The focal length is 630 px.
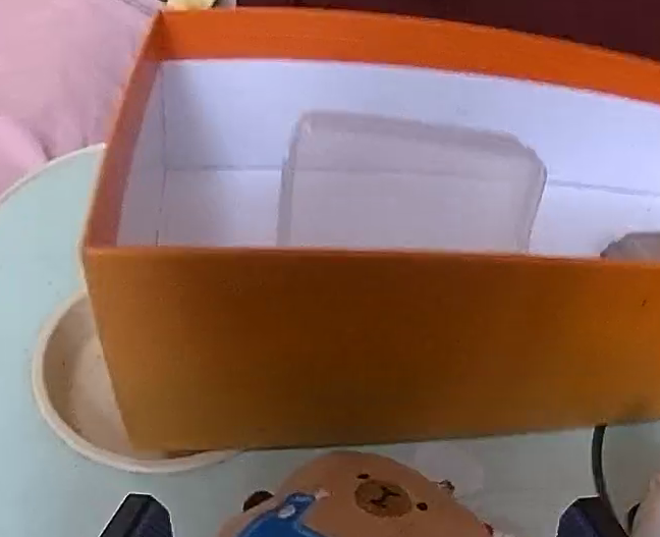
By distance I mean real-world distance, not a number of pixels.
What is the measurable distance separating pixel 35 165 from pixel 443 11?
496 mm

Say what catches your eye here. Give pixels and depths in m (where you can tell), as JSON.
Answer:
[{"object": "clear plastic container", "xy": [416, 180]}, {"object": "open orange box", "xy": [466, 333], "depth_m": 0.129}]

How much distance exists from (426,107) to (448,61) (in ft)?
0.066

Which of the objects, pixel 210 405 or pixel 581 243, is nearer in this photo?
pixel 210 405

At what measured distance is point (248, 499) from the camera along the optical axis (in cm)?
13.6

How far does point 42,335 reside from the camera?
17.6 centimetres

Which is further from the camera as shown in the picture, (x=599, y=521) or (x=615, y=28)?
(x=615, y=28)

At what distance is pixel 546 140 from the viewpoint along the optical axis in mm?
242

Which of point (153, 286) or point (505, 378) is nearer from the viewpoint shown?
point (153, 286)

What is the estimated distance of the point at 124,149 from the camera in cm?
14.2

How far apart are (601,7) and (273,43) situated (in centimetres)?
59.4

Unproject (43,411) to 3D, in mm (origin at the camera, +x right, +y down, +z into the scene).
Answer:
(-79, 37, 157)

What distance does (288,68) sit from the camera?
214 mm

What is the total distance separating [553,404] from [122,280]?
11.2 cm

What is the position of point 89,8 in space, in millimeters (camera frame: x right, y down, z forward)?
(-212, -233, 493)

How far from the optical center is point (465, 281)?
0.118 m

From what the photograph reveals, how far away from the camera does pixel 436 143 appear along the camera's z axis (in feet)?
0.480

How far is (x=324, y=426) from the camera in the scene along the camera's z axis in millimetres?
151
